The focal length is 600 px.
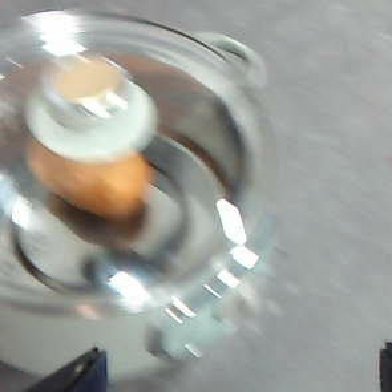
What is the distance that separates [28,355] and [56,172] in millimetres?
129

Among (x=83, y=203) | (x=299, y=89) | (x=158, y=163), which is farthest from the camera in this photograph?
(x=299, y=89)

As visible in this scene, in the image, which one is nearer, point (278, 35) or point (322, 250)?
point (322, 250)

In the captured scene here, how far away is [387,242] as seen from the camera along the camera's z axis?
52.7 centimetres

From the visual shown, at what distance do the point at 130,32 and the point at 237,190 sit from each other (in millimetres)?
144

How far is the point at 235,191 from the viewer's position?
42.4 cm

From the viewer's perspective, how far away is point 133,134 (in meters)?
0.374

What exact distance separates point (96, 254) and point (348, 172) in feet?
0.848

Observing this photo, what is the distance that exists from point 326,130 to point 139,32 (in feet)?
0.749

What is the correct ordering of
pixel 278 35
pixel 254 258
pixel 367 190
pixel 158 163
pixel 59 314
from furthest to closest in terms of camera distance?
pixel 278 35 > pixel 367 190 > pixel 158 163 > pixel 254 258 > pixel 59 314

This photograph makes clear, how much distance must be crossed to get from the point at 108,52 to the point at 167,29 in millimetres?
47

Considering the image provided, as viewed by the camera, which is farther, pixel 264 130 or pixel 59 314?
pixel 264 130

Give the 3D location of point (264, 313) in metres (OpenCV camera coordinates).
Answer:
(0.056, 0.096, 0.488)

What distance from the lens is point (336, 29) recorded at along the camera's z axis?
68.6 centimetres

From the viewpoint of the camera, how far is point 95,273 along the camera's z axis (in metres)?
0.444

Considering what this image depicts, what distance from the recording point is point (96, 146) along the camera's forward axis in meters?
0.369

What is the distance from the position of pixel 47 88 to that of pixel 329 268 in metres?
0.280

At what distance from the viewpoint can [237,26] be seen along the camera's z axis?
26.81 inches

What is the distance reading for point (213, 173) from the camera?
0.483 metres

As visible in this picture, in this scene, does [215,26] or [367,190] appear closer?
[367,190]

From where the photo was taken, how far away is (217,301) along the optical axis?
1.282 ft

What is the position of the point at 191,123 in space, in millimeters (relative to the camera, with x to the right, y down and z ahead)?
(-3, -57, 479)

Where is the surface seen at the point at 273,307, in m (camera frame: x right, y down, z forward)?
(0.064, 0.092, 0.490)
